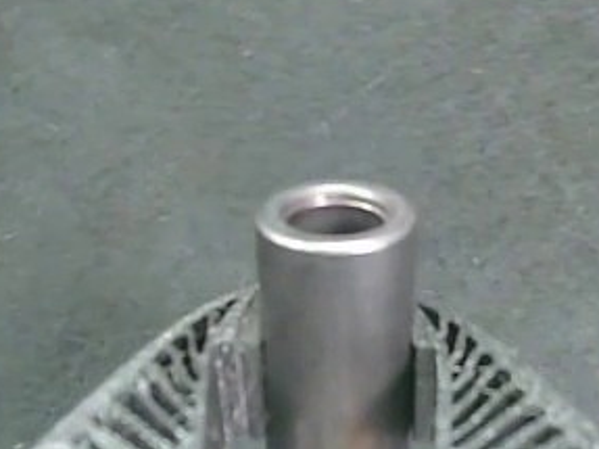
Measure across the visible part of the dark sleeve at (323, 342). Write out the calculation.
Real size ≈ 1.9 cm
Endpoints: (264, 342), (412, 342)
Size in the image = 412 - 264 = 148 px
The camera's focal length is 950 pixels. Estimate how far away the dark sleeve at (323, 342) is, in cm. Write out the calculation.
Depth = focal length · real size / size in the image = 950 · 1.9 / 148 = 12.2 cm
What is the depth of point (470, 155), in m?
0.21
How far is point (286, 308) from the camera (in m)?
0.12
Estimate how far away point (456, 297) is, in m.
0.20
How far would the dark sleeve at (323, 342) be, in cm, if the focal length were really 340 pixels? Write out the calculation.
Depth = focal length · real size / size in the image = 340 · 1.9 / 148 = 4.4 cm
